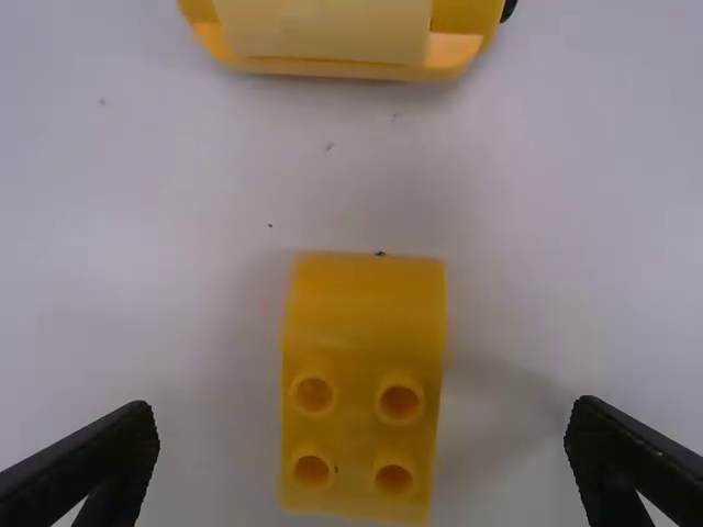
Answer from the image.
To aim straight at the small yellow block at (364, 362), how far up or down in the tool frame should the gripper travel?
Answer:
up 2.1 cm
